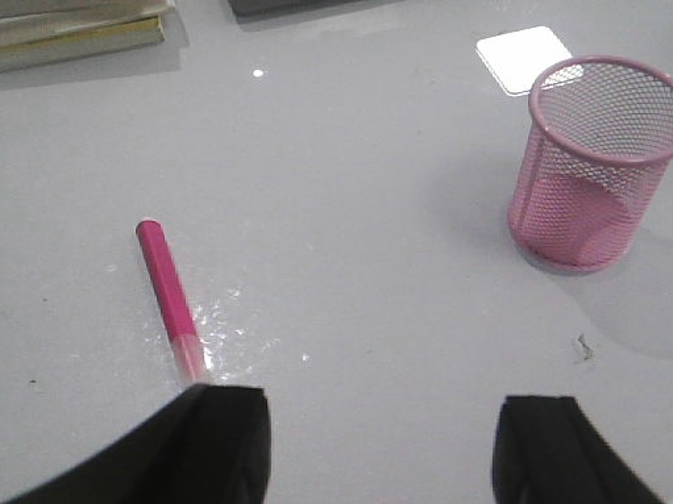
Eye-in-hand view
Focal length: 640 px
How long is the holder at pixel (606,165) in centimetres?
12.4 centimeters
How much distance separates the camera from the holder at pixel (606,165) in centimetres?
33.0 centimeters
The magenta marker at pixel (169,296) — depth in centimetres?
37.5 centimeters
